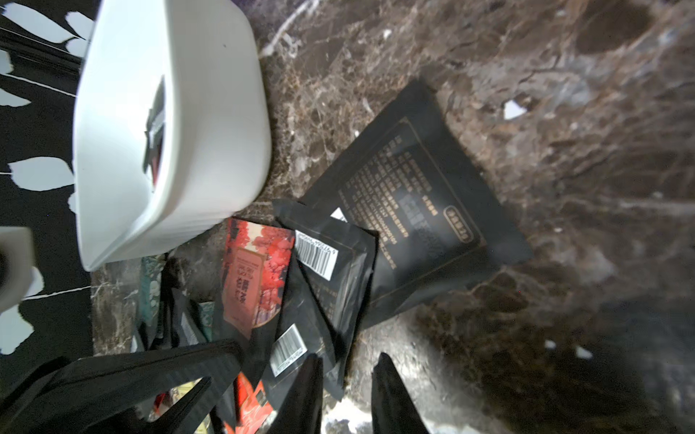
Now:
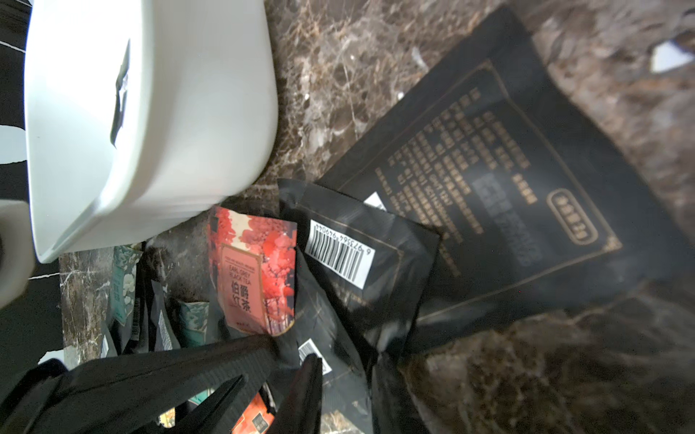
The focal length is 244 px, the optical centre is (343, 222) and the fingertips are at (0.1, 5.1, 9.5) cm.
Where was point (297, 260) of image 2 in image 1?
[291, 259]
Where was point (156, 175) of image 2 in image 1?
[180, 200]
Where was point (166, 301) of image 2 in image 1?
[186, 303]
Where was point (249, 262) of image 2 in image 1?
[255, 260]
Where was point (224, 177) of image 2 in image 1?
[231, 198]
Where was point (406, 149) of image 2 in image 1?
[357, 176]
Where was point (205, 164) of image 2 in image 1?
[217, 189]
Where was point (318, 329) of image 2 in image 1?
[300, 316]
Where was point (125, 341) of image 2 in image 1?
[151, 340]
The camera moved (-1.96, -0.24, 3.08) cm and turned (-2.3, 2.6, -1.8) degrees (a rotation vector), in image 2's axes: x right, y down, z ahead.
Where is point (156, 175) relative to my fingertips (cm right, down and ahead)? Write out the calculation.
Match in image 1: (180, 200)
Lens distortion: small
Without the rotation = (180, 200) rotated by (2.3, -2.6, 1.8) degrees = (164, 184)
Parallax in y = 184 - 175 = 9 px, too small to triangulate
Estimated depth: about 8.8 cm
Right of the camera = (x - centre x) * depth / focal length = (156 - 343) * 8.8 / 244 = -6.7 cm
Down from the camera = (y - centre y) * depth / focal length = (175 - 222) * 8.8 / 244 = -1.7 cm
From the fingertips = (right, down, depth) - fingertips = (-6.7, -1.7, 8.8) - (0.1, 5.1, 9.5) = (-6.8, -6.8, -0.7) cm
Is that point where the fingertips would close? no
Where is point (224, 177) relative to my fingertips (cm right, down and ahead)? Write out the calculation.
Match in image 1: (231, 198)
Lens distortion: small
Without the rotation = (231, 198) rotated by (2.3, -2.6, 1.8) degrees = (218, 184)
Parallax in y = 184 - 177 = 7 px, too small to triangulate
Estimated depth: about 11.5 cm
Right of the camera = (x - centre x) * depth / focal length = (224 - 343) * 11.5 / 244 = -5.6 cm
Down from the camera = (y - centre y) * depth / focal length = (177 - 222) * 11.5 / 244 = -2.1 cm
From the fingertips = (right, down, depth) - fingertips = (-5.6, -2.1, 11.5) - (0.1, 5.1, 9.5) = (-5.7, -7.2, 2.0) cm
Is that point where the fingertips would close? no
